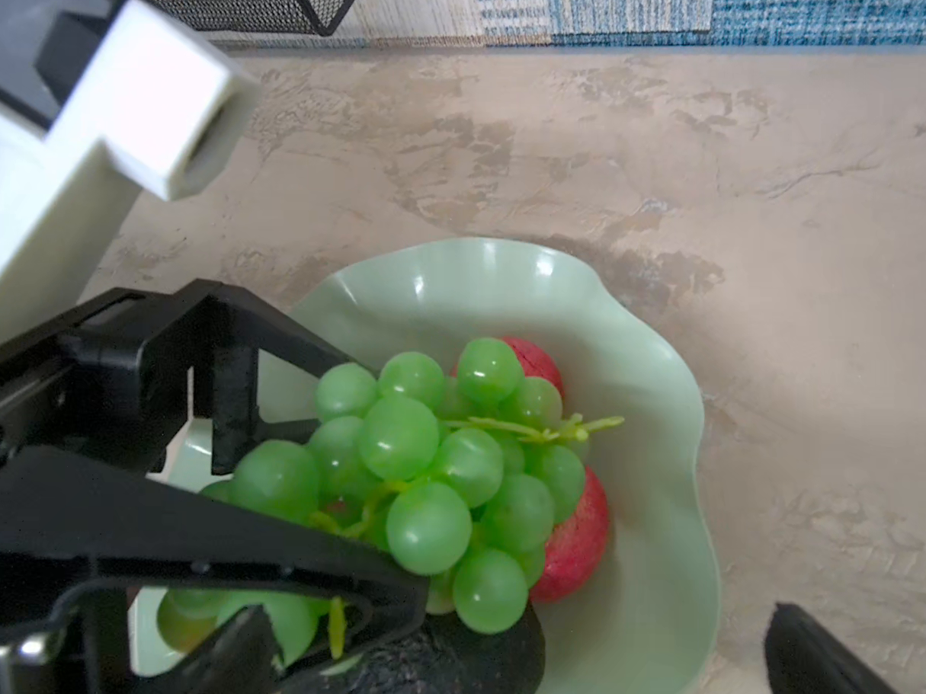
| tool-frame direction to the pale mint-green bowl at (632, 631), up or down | down |
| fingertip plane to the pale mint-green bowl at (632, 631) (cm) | 4.7 |
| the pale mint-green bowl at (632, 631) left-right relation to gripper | right |
